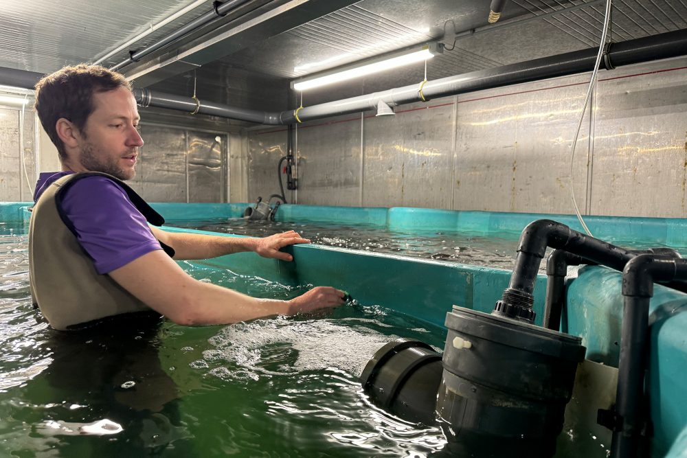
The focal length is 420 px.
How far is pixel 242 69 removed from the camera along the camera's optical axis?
7773 millimetres

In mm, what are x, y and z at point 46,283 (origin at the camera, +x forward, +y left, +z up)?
(1366, 960, -178)

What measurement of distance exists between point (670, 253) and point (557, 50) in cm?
654

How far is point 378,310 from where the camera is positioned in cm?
210

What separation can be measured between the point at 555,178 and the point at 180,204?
25.2 ft

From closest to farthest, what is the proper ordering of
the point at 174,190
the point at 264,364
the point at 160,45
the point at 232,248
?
the point at 264,364 < the point at 232,248 < the point at 160,45 < the point at 174,190

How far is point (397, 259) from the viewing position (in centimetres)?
205

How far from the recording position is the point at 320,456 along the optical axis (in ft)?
3.06

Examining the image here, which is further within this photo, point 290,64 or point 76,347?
point 290,64

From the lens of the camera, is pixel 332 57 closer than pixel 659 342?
No

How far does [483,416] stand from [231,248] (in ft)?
5.73

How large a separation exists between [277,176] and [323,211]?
3323 mm

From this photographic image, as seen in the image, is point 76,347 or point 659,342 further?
point 76,347

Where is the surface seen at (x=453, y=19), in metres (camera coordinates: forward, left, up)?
(5.36, -1.40, 2.65)

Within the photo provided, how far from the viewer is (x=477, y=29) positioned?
559cm

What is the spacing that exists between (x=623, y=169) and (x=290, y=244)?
19.8 feet

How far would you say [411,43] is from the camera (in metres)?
6.34

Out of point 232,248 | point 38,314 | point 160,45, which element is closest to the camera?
point 38,314

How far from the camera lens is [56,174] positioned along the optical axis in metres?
1.49

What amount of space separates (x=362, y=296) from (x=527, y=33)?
207 inches

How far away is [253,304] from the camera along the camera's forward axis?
151 centimetres

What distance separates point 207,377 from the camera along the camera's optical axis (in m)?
1.31

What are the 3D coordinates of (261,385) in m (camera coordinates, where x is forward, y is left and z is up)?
(1.26, 0.25, -0.47)
